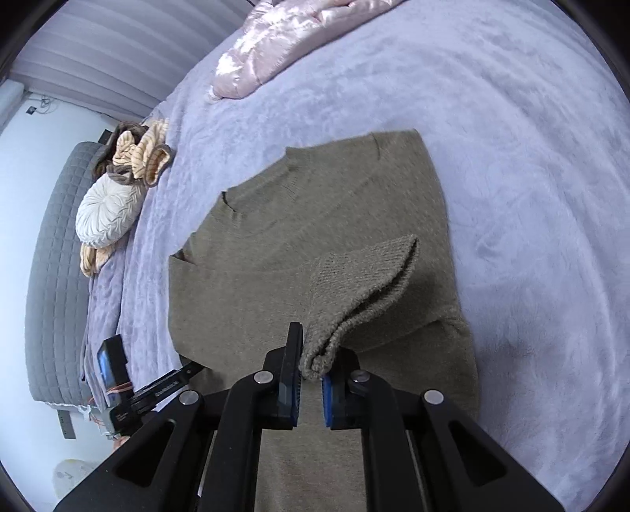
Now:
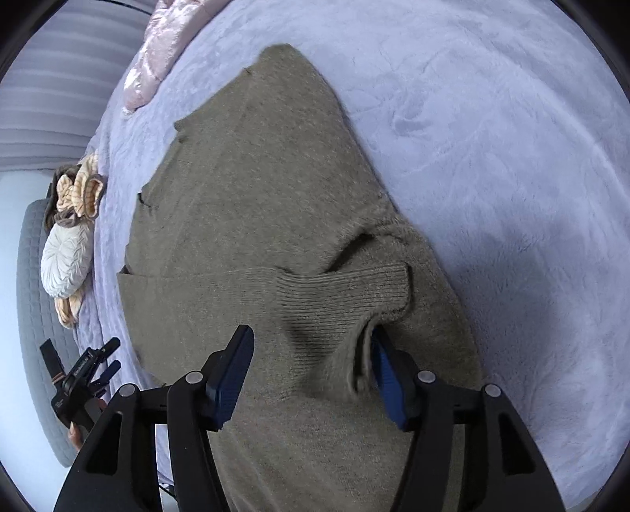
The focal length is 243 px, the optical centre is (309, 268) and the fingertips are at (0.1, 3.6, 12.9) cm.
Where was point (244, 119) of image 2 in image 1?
[365, 186]
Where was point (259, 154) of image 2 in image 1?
[374, 227]
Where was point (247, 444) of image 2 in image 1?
[278, 442]
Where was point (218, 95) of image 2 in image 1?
[339, 144]
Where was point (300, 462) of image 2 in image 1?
[324, 464]
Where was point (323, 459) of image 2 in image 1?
[348, 464]
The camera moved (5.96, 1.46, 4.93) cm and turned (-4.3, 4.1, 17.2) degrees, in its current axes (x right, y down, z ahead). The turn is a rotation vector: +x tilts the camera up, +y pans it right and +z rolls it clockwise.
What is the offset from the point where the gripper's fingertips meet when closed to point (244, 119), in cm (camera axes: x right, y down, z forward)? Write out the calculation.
In image 1: (365, 186)
Lens distortion: too large to triangulate
Estimated depth: about 15.4 cm
Right of the camera: about -4.9 cm
Down from the camera: about -11.3 cm
From the fingertips = (right, down, depth) - fingertips = (-4.9, -11.3, 15.4) - (0.1, 3.6, 12.9) = (-5.0, -14.9, 2.5) cm
Is that point where the fingertips would close? no
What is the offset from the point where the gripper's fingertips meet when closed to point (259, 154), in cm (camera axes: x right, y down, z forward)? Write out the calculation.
In image 1: (374, 227)
Lens distortion: too large to triangulate
Estimated depth: about 14.8 cm
Right of the camera: about -3.4 cm
Down from the camera: about -7.6 cm
From the fingertips = (right, down, depth) - fingertips = (-3.4, -7.6, 14.8) - (0.1, 3.6, 12.9) = (-3.5, -11.2, 1.9) cm
Is that point where the fingertips would close? no
